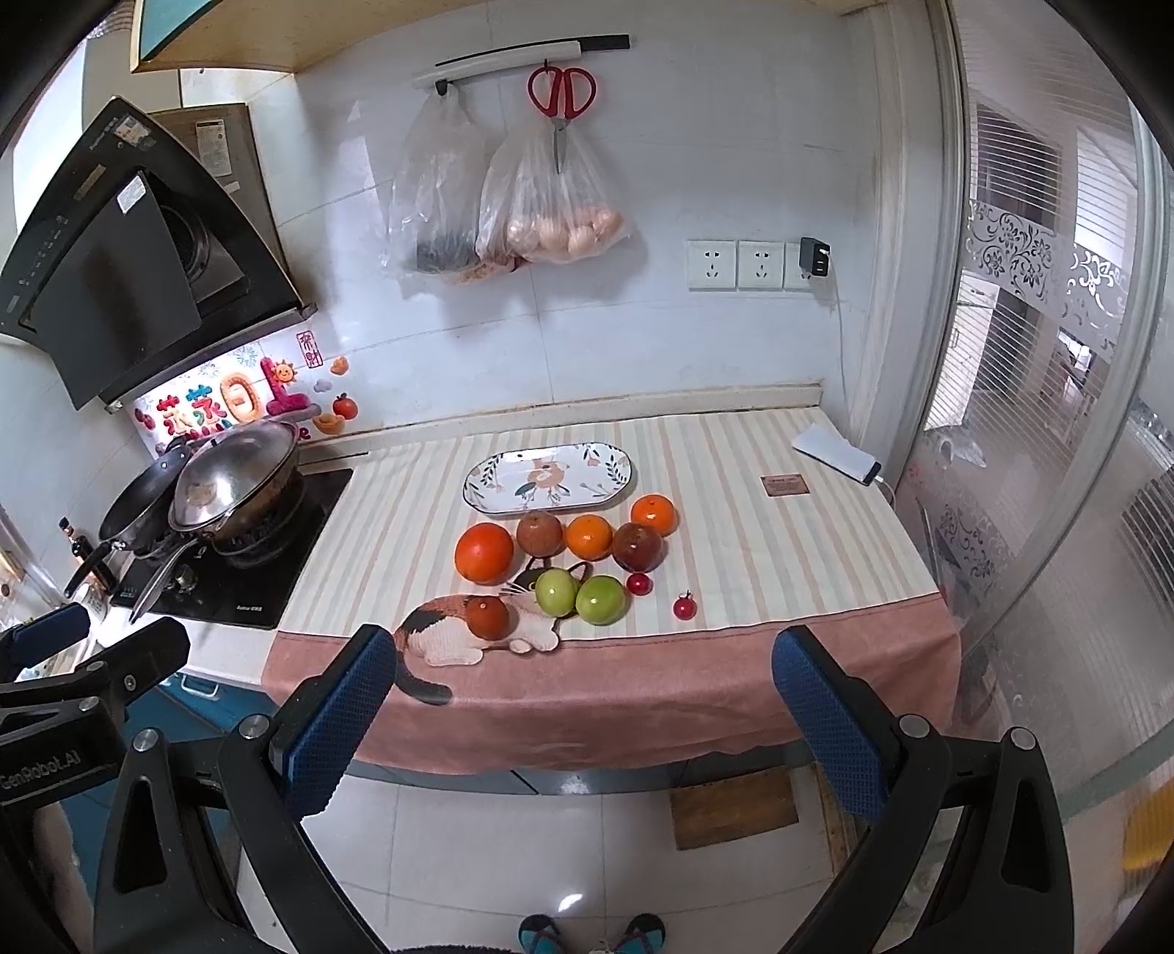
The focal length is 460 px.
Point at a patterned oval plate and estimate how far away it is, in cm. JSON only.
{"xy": [569, 475], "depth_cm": 75.7}
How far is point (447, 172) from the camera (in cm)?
48.4
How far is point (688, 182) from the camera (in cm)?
57.6
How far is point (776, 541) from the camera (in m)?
0.60
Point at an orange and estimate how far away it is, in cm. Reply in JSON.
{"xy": [588, 534], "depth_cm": 60.2}
